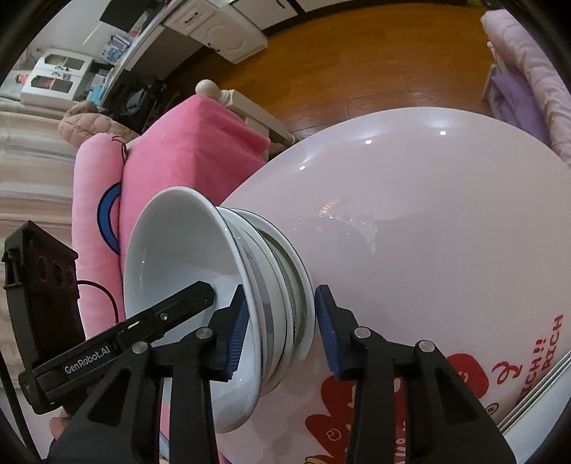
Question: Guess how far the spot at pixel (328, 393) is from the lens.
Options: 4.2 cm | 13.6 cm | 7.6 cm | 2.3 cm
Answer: 13.6 cm

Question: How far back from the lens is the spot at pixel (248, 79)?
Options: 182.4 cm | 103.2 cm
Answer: 103.2 cm

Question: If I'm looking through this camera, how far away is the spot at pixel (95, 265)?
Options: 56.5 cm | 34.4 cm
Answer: 56.5 cm

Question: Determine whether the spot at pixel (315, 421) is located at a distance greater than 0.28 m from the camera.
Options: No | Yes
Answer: No

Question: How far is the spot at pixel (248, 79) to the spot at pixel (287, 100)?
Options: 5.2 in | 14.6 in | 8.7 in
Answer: 14.6 in

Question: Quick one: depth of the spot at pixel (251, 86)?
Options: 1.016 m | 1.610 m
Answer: 1.016 m

